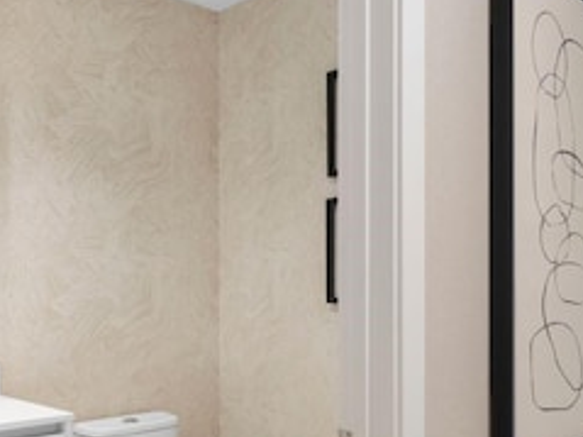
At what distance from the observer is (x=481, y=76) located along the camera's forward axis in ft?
5.46

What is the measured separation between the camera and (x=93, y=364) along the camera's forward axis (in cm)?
314

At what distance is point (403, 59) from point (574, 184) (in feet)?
2.02

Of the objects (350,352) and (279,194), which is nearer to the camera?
(350,352)

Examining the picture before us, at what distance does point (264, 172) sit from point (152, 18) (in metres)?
0.74

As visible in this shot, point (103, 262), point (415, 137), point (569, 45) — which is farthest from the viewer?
point (103, 262)

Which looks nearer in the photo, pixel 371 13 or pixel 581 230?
pixel 371 13

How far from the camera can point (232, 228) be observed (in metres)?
3.50

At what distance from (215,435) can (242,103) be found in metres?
1.40

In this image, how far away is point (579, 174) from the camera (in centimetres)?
187

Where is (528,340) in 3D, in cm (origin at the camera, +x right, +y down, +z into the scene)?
(50, 26, 166)

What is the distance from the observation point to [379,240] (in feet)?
4.87

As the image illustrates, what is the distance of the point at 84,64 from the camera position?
3.20 meters

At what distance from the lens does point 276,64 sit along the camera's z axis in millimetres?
3352

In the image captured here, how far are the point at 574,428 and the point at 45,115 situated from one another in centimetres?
216

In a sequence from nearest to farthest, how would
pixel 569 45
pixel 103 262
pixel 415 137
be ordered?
pixel 415 137 → pixel 569 45 → pixel 103 262

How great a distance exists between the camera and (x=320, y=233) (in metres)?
3.10

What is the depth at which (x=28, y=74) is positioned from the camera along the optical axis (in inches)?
120

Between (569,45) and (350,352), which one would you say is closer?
(350,352)

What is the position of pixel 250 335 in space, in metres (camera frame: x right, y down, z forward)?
(-0.16, 0.49, 3.39)

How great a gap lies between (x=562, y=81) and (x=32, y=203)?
77.1 inches

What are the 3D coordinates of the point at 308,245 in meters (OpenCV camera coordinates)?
(0.07, 0.11, 3.14)

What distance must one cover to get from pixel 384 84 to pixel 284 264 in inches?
71.6
